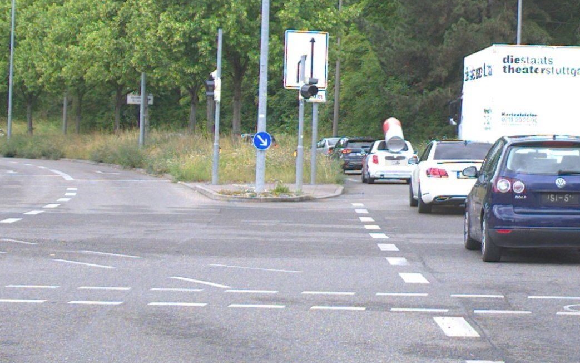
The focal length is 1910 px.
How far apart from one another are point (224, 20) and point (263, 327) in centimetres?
4673

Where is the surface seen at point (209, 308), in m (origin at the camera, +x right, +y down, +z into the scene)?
(-0.68, 1.07, 16.17)

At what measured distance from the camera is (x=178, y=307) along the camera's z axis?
16155 millimetres

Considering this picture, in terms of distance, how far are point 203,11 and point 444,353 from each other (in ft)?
161

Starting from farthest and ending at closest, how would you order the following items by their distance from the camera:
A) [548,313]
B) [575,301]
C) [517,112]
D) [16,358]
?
[517,112] > [575,301] > [548,313] > [16,358]

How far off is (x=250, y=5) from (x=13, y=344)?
4811 cm

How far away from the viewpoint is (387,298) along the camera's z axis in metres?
17.5

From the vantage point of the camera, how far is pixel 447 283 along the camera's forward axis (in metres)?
19.4

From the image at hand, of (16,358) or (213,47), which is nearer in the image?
(16,358)

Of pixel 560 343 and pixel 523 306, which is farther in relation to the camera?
pixel 523 306

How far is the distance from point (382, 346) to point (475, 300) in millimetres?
4060

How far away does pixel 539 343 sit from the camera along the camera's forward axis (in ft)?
45.0

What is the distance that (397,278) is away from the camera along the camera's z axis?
66.3ft

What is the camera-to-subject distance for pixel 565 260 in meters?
23.7

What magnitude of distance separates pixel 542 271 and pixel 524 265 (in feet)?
4.01

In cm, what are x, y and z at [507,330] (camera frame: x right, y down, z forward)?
(166, 113, 1453)

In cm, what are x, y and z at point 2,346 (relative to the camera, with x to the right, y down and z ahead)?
(-195, 111, 1302)

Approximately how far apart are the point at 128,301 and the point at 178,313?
1.17 meters

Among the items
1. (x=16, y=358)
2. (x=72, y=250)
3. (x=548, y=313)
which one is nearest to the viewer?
(x=16, y=358)

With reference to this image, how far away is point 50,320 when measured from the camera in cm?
1508

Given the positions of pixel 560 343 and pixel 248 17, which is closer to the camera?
pixel 560 343

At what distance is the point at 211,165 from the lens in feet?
180

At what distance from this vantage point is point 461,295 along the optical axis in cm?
1793
